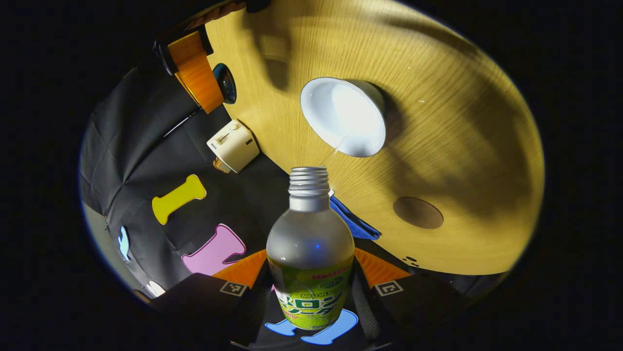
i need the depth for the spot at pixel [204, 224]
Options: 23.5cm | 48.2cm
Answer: 48.2cm
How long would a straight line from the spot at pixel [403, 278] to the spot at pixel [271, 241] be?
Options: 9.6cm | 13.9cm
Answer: 9.6cm
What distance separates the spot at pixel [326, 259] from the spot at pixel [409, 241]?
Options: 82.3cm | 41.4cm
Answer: 41.4cm
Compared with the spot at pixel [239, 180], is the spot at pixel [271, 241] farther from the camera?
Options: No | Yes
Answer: No
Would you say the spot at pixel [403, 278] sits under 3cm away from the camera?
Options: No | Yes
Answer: No
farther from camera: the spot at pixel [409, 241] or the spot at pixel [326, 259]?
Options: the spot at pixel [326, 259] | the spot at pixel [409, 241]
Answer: the spot at pixel [409, 241]
